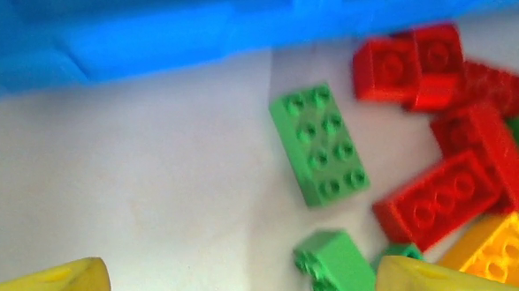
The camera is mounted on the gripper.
L/R of the translucent blue plastic tray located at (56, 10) w.r.t. gripper	left
the green lego located at (323, 157) along-axis distance ahead of gripper	9 cm
the green lego located at (323, 157) offset left or right of the jaws	right: 4 cm
the translucent blue plastic tray distance along gripper axis	13 cm
